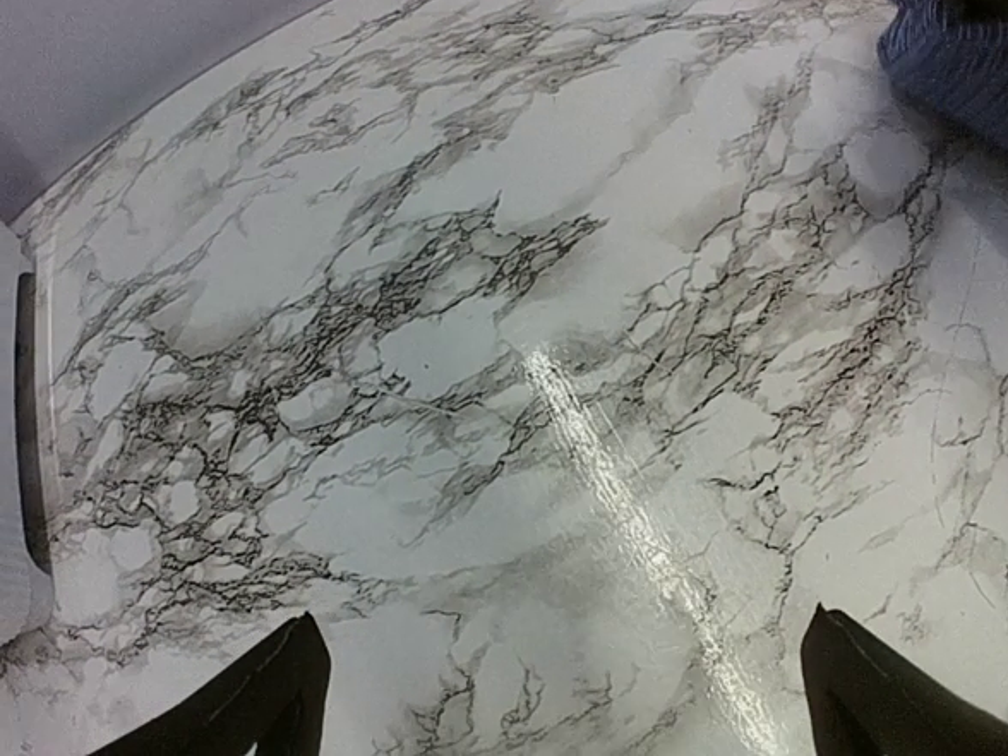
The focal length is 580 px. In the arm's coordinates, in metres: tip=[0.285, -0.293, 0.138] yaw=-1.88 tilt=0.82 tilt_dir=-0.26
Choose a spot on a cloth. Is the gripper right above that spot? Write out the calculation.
Cloth: pixel (966, 86)
Going straight down, the gripper lands at: (584, 616)
Gap right in the picture ≈ 0.217 m
Gap up in the picture ≈ 0.236 m
Picture right, in the arm's axes = (cos(yaw), sin(yaw)) = (cos(-1.88), sin(-1.88)) = (-0.304, -0.953)
Picture up, in the arm's axes = (-sin(yaw), cos(yaw)) = (0.953, -0.304)
Move = gap right × picture right + gap up × picture up = 0.217 × (-0.304, -0.953) + 0.236 × (0.953, -0.304) = (0.159, -0.279) m
Goal = tip + move = (0.285, -0.293) + (0.159, -0.279) = (0.444, -0.572) m
Distance to move = √(0.159² + (-0.279)²) = 0.321 m
Lined up (within 0.02 m)? 0.321 ≥ 0.02, so no
